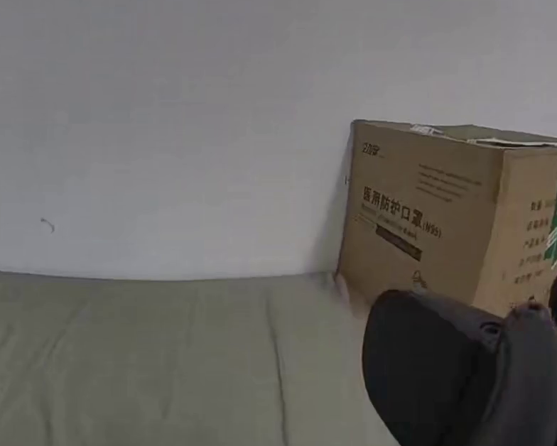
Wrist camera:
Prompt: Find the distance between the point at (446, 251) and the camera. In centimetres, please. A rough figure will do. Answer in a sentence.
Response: The camera's distance to the point at (446, 251) comes out to 92 cm.

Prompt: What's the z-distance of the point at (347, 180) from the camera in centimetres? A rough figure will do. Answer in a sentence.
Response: The z-distance from the camera to the point at (347, 180) is 134 cm.

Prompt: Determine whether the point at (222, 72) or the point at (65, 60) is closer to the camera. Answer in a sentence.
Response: Comparing how far the point at (222, 72) and the point at (65, 60) are from the camera, the nearer is the point at (65, 60).

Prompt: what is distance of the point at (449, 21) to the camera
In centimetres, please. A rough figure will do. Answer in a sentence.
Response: The range from the camera to the point at (449, 21) is 130 cm.

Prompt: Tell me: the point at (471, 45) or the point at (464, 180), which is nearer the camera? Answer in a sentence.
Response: Measured from the camera, the closer of the point at (471, 45) and the point at (464, 180) is the point at (464, 180).

